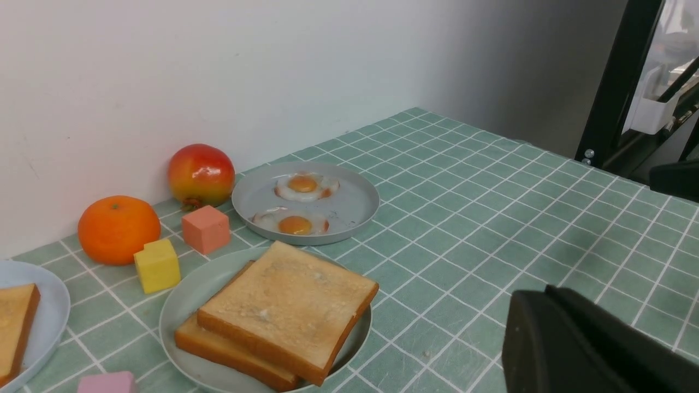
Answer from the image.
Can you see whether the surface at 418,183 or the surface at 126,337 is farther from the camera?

The surface at 418,183.

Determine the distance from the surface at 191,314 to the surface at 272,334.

113 millimeters.

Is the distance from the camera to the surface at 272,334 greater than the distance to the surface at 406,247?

No.

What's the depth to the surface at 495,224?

675 millimeters.

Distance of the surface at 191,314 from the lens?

474 millimeters.

